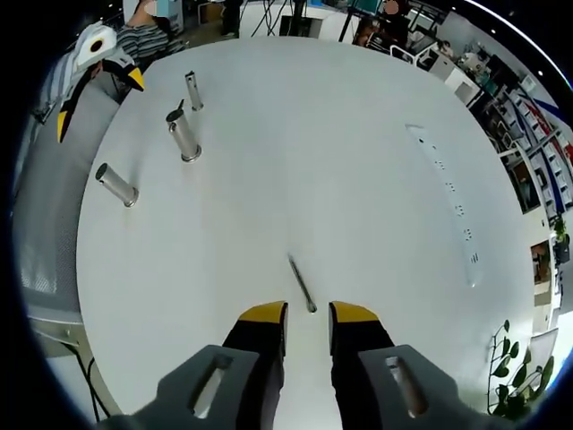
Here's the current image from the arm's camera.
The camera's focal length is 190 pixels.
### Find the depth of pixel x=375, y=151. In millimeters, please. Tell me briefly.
Looking through the camera, pixel x=375, y=151 is about 232 mm away.

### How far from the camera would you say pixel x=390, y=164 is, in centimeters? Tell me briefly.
In camera coordinates, pixel x=390, y=164 has a depth of 22.9 cm.

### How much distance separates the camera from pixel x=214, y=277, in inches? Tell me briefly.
From the lens, pixel x=214, y=277 is about 6.0 in away.

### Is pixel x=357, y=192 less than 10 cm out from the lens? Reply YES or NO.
NO

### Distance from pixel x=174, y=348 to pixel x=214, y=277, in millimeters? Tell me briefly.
The real-world distance between pixel x=214, y=277 and pixel x=174, y=348 is approximately 91 mm.

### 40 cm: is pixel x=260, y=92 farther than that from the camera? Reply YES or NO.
NO

